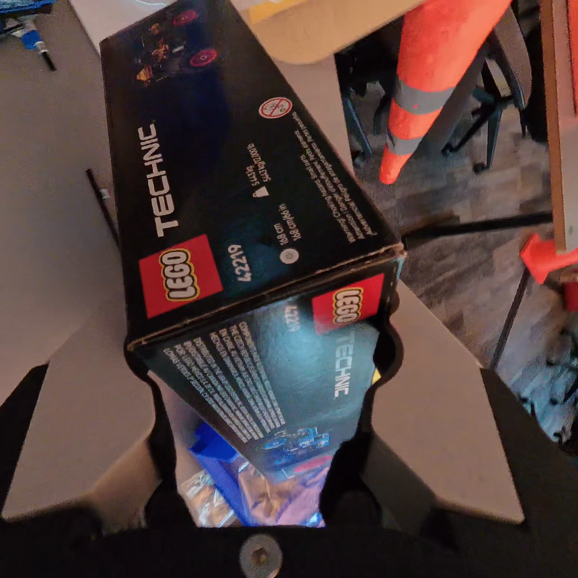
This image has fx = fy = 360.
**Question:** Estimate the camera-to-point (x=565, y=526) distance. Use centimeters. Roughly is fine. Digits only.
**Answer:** 6

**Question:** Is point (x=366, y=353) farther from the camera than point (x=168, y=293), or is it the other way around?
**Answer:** point (x=366, y=353)

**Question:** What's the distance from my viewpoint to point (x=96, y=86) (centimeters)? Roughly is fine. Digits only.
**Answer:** 35

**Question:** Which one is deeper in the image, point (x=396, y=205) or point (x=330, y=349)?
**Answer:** point (x=396, y=205)

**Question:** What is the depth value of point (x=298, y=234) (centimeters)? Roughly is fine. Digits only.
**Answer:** 9

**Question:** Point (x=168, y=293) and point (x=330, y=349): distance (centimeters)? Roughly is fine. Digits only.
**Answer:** 5

